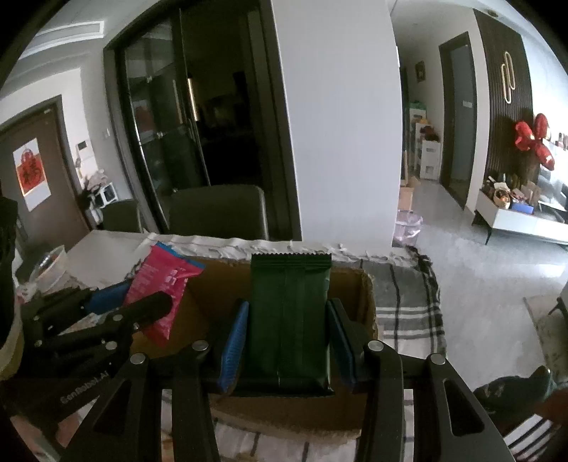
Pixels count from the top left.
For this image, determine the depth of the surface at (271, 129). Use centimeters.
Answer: ~119.4 centimeters
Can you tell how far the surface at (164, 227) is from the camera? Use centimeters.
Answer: ~188.2 centimeters
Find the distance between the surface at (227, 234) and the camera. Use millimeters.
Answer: ~599 millimeters
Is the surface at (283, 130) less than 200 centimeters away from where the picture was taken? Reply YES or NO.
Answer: YES
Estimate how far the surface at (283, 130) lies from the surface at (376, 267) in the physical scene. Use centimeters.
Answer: ~95.0 centimeters
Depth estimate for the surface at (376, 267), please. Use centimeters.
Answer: ~40.0 centimeters
